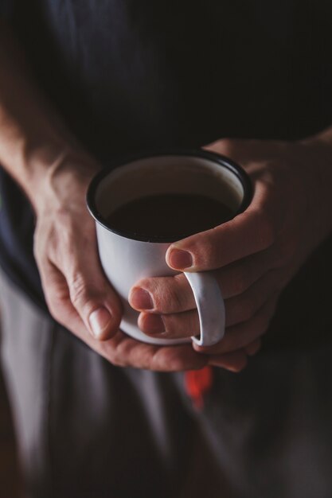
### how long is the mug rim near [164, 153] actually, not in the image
approximately 8.1 cm

